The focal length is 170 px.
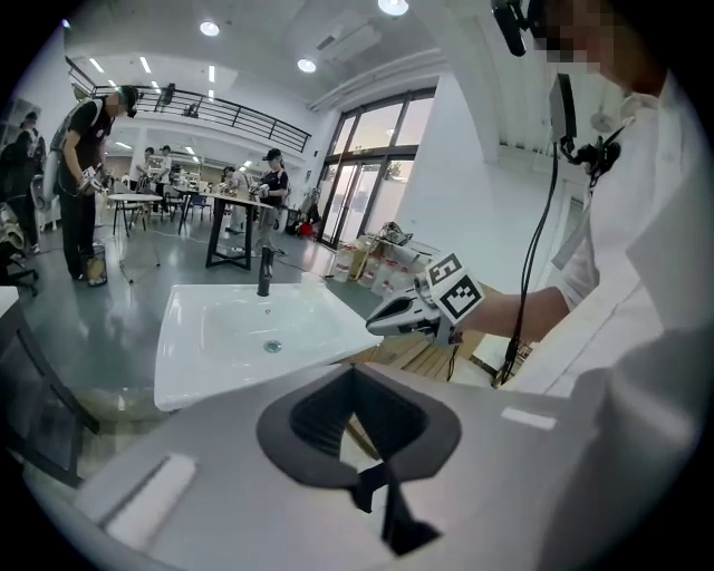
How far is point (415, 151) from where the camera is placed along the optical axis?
8.168 ft

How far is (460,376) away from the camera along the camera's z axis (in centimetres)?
164.3

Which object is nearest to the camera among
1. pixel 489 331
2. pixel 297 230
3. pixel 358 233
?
pixel 489 331

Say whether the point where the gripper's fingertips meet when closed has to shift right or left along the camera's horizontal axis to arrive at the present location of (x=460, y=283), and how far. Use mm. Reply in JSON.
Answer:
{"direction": "right", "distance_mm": 136}

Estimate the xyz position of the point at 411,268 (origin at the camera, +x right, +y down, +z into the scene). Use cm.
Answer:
(73.9, -22.1, 216.4)

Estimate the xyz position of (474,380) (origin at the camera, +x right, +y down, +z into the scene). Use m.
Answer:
(1.428, 1.153, 1.607)

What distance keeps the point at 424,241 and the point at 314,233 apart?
3117mm

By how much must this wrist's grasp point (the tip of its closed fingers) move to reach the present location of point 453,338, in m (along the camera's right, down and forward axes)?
(0.160, 0.039, 0.148)

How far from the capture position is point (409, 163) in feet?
8.831

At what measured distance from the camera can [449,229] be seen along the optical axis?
2.100m

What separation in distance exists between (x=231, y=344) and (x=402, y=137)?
13.433 feet

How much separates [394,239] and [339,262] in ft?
2.677

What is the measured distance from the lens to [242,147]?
3004mm

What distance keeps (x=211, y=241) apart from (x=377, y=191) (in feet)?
10.053

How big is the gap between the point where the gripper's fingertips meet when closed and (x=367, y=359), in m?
0.481

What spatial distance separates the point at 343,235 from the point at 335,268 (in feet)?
6.266

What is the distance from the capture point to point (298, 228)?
14.149 ft

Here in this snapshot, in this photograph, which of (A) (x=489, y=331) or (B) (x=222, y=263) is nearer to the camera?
(A) (x=489, y=331)

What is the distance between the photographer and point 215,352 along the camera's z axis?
0.964 ft

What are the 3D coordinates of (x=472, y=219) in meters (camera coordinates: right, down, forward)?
(1.540, -0.867, 1.875)

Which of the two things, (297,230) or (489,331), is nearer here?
(489,331)

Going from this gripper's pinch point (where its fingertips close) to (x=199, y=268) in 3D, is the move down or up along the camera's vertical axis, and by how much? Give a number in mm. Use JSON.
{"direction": "up", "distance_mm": 225}

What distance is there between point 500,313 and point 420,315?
0.455 feet

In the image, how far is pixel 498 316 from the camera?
0.225 m

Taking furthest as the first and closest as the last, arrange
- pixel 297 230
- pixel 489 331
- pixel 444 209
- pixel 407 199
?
pixel 297 230 → pixel 407 199 → pixel 444 209 → pixel 489 331

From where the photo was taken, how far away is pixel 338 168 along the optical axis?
3881 mm

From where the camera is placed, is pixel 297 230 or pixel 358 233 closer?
pixel 358 233
